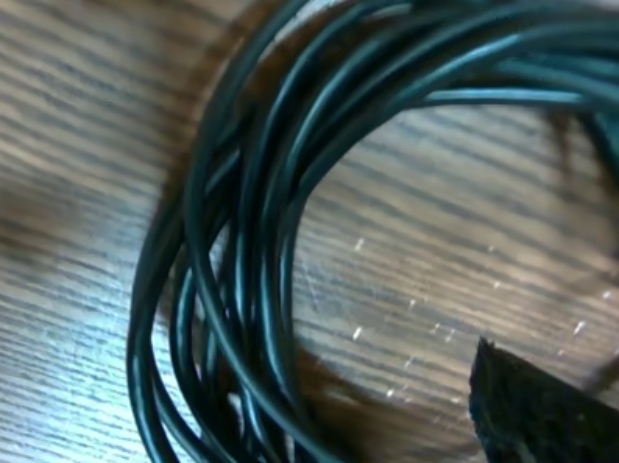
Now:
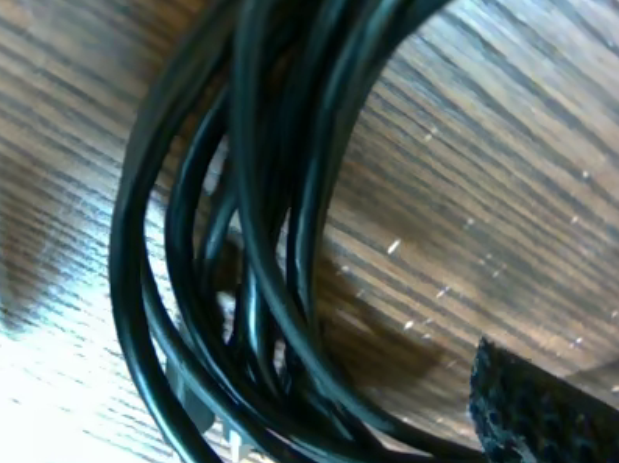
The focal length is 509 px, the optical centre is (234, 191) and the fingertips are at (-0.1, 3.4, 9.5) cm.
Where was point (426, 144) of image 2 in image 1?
[358, 252]
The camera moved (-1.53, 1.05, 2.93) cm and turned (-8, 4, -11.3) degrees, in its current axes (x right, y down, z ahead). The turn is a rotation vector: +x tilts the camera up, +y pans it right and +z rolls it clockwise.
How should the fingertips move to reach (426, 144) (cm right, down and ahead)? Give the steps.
In image 1: (358, 252)
Lens distortion: small
With the camera's turn undone = (358, 252) rotated by (8, -4, 11.3) degrees = (313, 200)
Disparity in x = 313 - 426 = -113 px
Pixels from centre = 313 - 234 = 79 px
Depth = (focal length · move right - pixels from centre · move ahead) / disparity = (509 · (-1.53) - 79 · 2.93) / (-113) = (-778.77 - 231.47) / (-113) = -1010.24 / (-113) = 8.9 cm
Right of the camera = (x - centre x) · depth / focal length = (426 - 234) · 8.9 / 509 = 3.4 cm
Down from the camera = (y - centre y) · depth / focal length = (144 - 191) · 8.9 / 509 = -0.8 cm
From the fingertips = (right, down, depth) - fingertips = (3.4, -0.8, 8.9) - (-0.1, 3.4, 9.5) = (3.5, -4.2, -0.6) cm
Between the fingers? no
